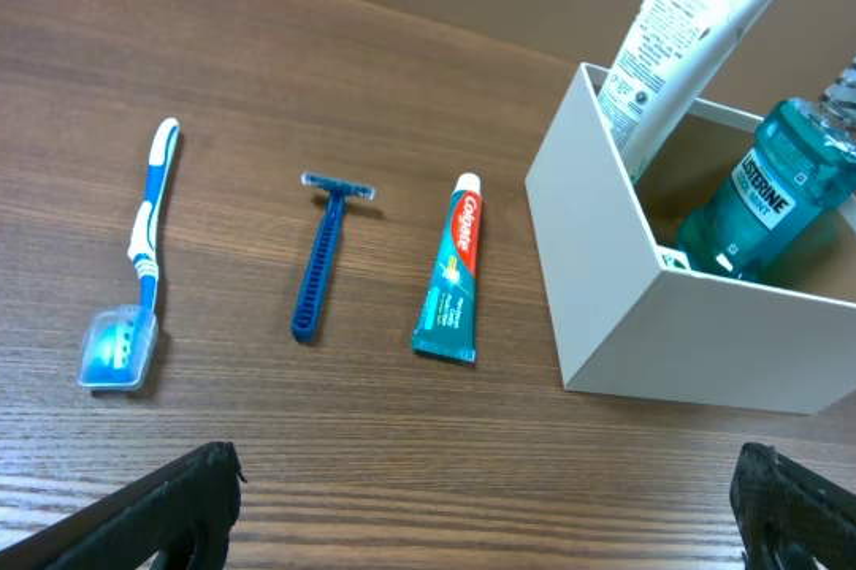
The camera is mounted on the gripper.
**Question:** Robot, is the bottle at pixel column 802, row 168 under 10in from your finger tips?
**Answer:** No.

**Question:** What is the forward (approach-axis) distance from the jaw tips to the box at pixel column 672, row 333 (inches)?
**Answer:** About 5.6in.

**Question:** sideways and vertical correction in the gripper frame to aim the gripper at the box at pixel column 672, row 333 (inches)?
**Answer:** Right 3.5in; down 2.3in.

